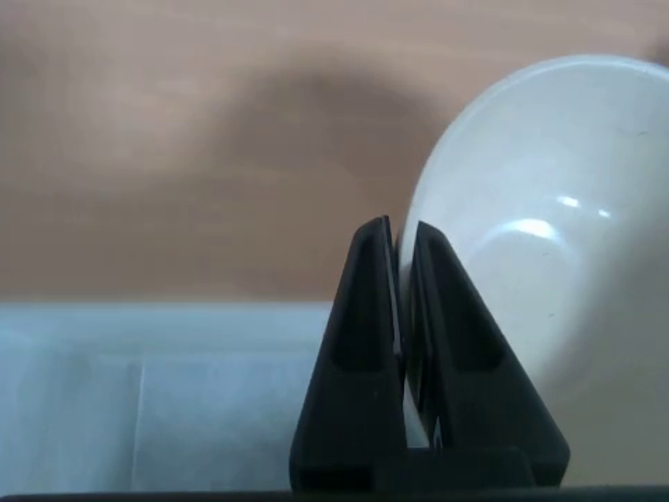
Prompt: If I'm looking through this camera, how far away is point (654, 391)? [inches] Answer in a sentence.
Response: Point (654, 391) lies at roughly 5.6 inches from the camera.

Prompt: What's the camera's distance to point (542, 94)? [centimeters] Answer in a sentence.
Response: Relative to the camera, point (542, 94) sits at a depth of 12.5 centimeters.

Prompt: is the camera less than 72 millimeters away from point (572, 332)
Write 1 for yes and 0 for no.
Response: 0

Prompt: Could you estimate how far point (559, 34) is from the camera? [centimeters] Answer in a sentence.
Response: Along the camera's viewing axis, point (559, 34) is 23.6 centimeters out.

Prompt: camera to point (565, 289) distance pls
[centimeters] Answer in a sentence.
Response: The depth of point (565, 289) is 15.7 centimeters.

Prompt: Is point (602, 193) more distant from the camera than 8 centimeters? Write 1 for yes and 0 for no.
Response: 1

